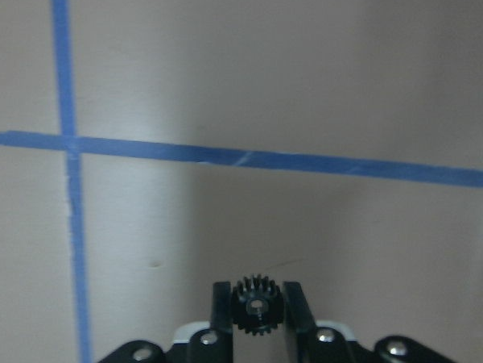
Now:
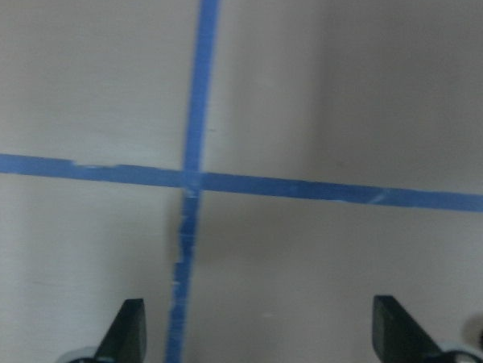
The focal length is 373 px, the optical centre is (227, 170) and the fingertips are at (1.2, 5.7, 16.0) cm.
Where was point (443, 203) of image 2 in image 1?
[307, 166]
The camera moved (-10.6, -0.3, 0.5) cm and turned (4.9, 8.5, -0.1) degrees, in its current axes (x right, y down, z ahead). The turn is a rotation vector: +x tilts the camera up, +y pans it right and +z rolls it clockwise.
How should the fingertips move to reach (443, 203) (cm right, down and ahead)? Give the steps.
Match in image 1: (307, 166)
Lens distortion: small
With the camera's turn undone = (307, 166) rotated by (-4.9, -8.5, 0.1) degrees = (251, 198)
Disparity in x = 251 - 443 = -192 px
Pixels from centre = 251 - 227 = 24 px
Depth = (focal length × move right - pixels from centre × move ahead) / disparity = (373 × (-10.6) - 24 × 0.5) / (-192) = (-3953.8 - 12) / (-192) = -3965.8 / (-192) = 20.7 cm
Right of the camera = (x - centre x) × depth / focal length = (443 - 227) × 20.7 / 373 = 12.0 cm
Down from the camera = (y - centre y) × depth / focal length = (203 - 170) × 20.7 / 373 = 1.8 cm
Offset = (right, down, depth) - fingertips = (12.0, 1.8, 20.7) - (1.2, 5.7, 16.0) = (10.8, -3.9, 4.7) cm
If I closed now, would that point be between the fingertips? no
